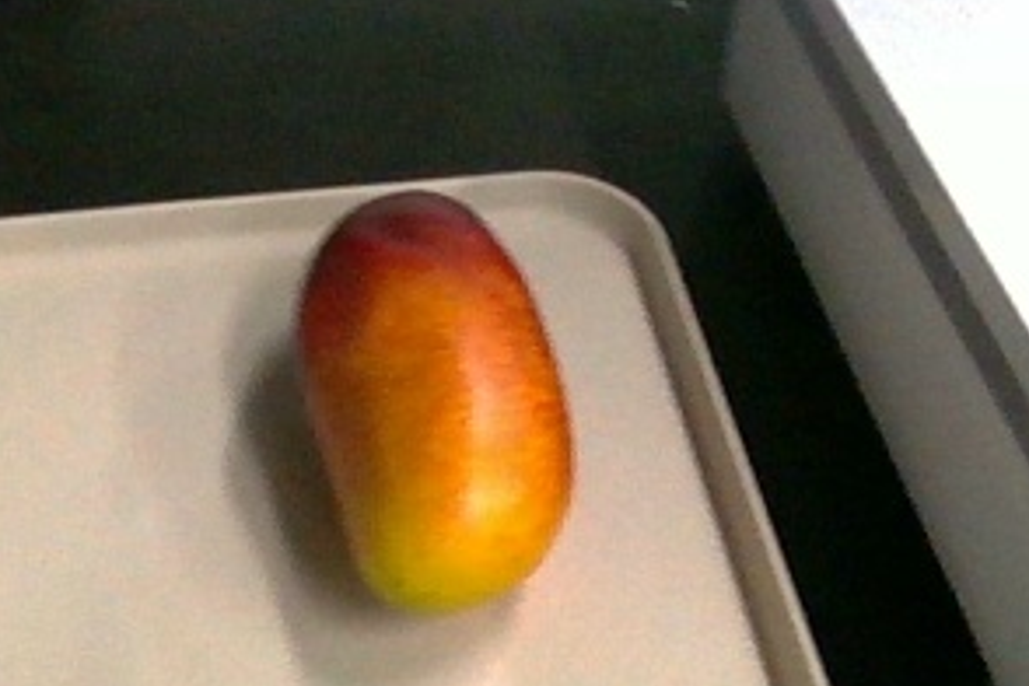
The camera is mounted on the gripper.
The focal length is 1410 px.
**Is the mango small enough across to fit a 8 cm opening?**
Yes

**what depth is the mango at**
Looks like 31.1 cm.

